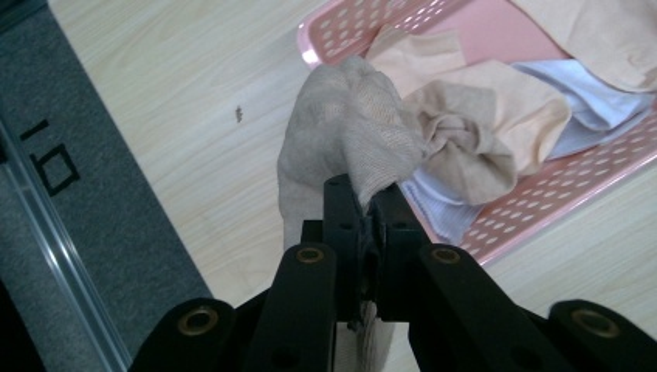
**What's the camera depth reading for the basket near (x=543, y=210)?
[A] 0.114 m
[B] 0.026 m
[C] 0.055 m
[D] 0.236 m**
D

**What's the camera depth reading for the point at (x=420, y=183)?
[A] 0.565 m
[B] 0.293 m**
B

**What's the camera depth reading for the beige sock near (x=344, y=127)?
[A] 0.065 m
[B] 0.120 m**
B

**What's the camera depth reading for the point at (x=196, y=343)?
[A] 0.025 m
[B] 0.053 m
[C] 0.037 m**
B

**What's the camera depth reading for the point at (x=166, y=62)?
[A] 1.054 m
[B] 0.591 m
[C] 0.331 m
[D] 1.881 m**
C

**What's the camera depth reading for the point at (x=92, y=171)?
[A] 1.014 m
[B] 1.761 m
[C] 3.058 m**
A

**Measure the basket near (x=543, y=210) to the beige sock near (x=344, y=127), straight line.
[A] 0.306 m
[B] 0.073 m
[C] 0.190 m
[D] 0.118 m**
C

